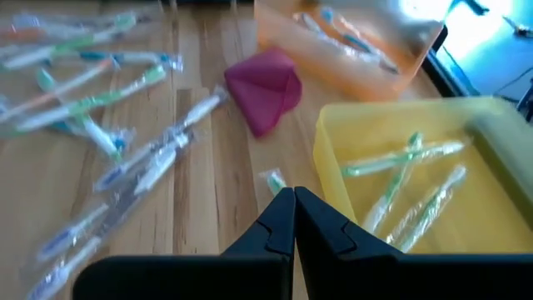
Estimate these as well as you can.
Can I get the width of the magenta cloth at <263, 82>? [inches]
Measured across, the magenta cloth at <263, 82> comes to 3.7 in.

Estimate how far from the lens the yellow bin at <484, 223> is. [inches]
The yellow bin at <484, 223> is at a depth of 12.2 in.

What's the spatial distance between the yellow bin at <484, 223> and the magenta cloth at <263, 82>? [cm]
From the yellow bin at <484, 223> to the magenta cloth at <263, 82> it is 32.0 cm.

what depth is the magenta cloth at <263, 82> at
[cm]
The z-distance from the camera to the magenta cloth at <263, 82> is 37.4 cm.

